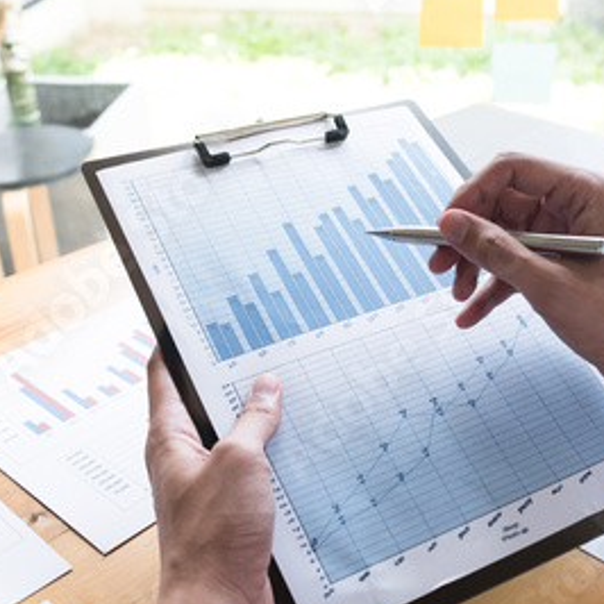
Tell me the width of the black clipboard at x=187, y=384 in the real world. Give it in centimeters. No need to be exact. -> 20 cm
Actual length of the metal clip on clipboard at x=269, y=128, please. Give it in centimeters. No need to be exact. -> 9 cm
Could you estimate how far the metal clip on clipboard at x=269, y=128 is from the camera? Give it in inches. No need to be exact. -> 28 in
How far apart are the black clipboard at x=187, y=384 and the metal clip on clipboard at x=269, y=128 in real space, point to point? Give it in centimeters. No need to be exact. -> 18 cm
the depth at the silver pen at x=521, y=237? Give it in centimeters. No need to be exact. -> 65 cm
